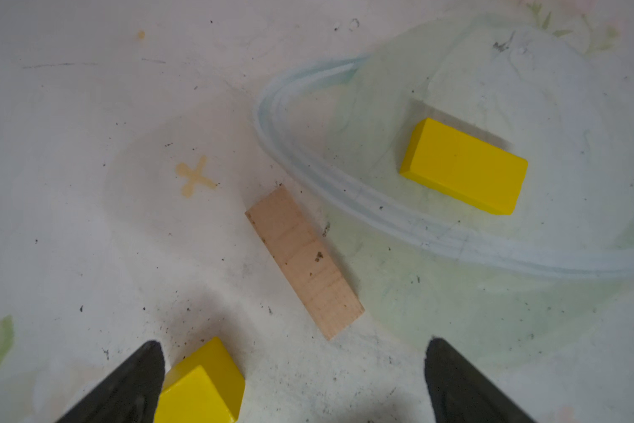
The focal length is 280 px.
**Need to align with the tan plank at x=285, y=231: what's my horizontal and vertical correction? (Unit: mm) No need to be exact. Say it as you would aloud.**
Left four millimetres and up seven millimetres.

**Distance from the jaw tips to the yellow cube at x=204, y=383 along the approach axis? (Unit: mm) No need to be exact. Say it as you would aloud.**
Seventeen millimetres.

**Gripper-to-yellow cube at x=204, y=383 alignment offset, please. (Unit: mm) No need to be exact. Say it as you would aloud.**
Left forty millimetres and down thirty-nine millimetres.

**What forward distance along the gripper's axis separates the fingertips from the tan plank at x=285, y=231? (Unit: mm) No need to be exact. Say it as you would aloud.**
Sixty-two millimetres.

